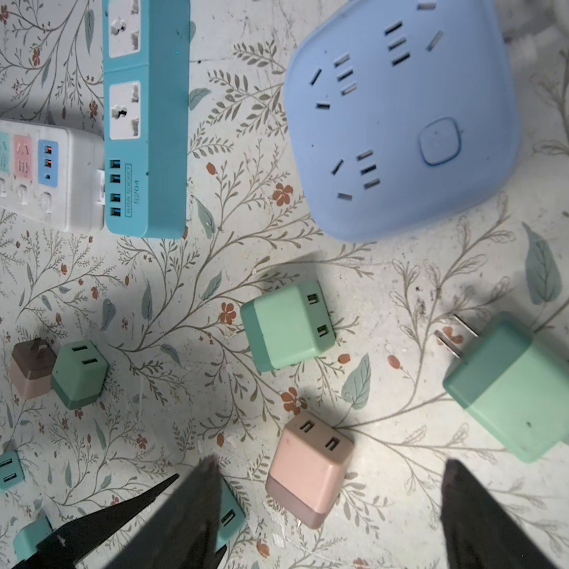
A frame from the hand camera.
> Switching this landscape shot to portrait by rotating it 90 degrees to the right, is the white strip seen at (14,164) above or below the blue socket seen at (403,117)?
Above.
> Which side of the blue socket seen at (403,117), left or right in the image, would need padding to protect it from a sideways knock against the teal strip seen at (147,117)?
Left.
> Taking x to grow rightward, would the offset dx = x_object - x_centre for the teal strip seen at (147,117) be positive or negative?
Negative.
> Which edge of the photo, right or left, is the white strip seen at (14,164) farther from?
Right.
